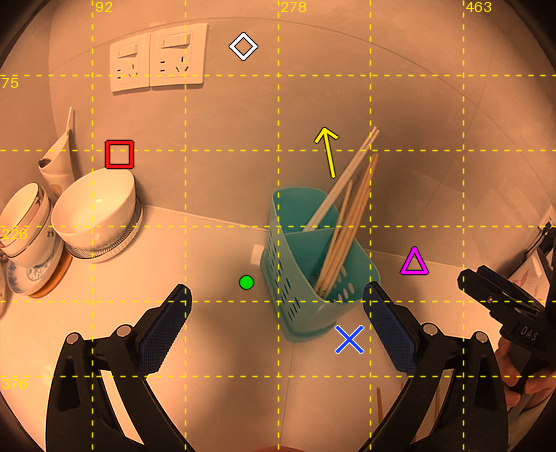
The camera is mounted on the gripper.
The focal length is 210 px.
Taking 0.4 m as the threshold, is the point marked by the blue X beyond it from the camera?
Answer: no
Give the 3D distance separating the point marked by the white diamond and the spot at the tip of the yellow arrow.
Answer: approx. 0.15 m
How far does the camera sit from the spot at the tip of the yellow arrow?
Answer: approx. 0.25 m
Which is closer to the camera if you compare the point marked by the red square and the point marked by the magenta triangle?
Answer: the point marked by the red square
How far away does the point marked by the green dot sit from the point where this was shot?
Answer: approx. 0.31 m
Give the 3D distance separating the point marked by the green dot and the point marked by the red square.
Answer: approx. 0.33 m
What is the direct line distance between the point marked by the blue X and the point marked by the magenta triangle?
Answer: approx. 0.25 m
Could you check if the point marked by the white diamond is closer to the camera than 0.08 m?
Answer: no
